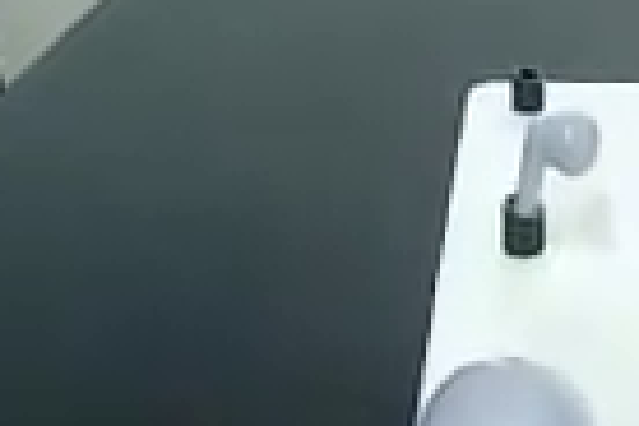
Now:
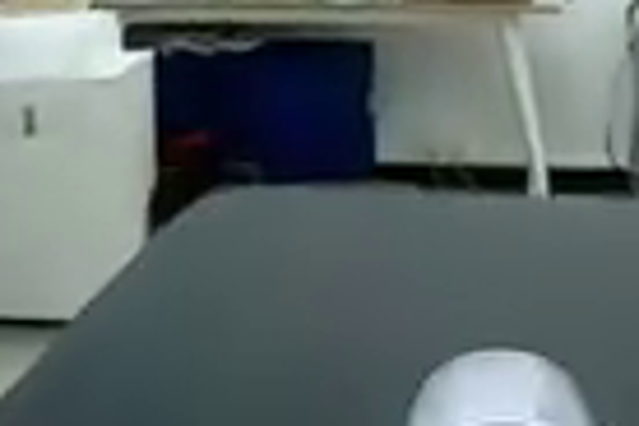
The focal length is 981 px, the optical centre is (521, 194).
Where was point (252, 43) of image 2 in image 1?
out of view
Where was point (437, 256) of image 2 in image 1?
out of view
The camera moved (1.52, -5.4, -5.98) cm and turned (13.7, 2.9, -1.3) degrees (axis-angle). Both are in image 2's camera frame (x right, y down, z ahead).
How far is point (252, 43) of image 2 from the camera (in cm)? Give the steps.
In image 1: out of view, so can't triangulate
Depth by eye ≈ 283.3 cm
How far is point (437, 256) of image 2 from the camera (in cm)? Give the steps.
In image 1: out of view, so can't triangulate
Depth by eye ≈ 60.9 cm
